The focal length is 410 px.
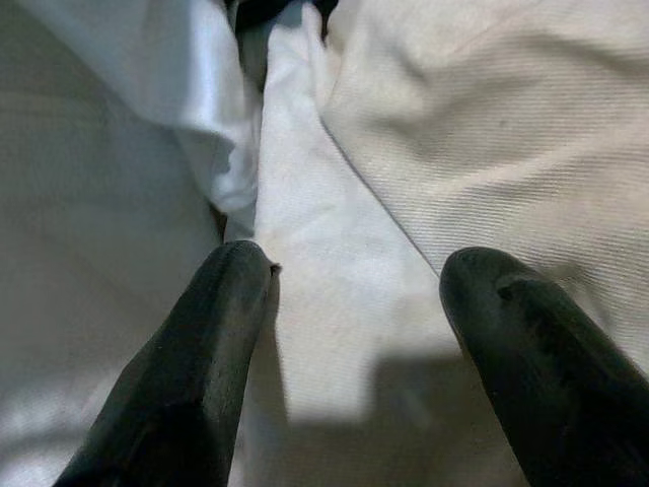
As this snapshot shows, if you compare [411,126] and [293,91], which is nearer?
[411,126]

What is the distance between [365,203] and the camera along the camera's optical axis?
132 millimetres

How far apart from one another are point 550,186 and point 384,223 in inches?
1.80

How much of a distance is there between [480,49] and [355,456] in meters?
0.101

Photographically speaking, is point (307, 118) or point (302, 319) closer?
point (302, 319)

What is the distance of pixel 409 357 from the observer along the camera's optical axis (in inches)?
4.02

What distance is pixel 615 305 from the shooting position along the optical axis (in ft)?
0.286

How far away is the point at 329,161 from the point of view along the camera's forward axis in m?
0.145

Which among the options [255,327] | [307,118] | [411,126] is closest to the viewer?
[255,327]

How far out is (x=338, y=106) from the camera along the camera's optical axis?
0.135 m

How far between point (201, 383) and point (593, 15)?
10.9cm

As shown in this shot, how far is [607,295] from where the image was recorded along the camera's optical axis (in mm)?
88

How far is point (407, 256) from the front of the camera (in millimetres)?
120

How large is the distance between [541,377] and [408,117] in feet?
0.256

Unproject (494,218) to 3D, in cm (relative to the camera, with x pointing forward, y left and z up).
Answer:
(10.5, -4.4, 0.5)

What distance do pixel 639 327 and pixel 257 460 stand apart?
3.41 inches

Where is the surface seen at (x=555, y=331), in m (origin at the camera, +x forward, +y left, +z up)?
(0.069, -0.039, -0.016)

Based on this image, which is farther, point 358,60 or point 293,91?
point 293,91

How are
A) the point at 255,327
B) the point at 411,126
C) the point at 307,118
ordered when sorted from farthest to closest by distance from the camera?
the point at 307,118
the point at 411,126
the point at 255,327

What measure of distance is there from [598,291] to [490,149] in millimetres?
42

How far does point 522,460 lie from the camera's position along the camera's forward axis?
7.7 cm

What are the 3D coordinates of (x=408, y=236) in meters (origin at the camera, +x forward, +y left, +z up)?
(0.118, -0.024, 0.000)

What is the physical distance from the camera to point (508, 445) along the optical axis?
89mm
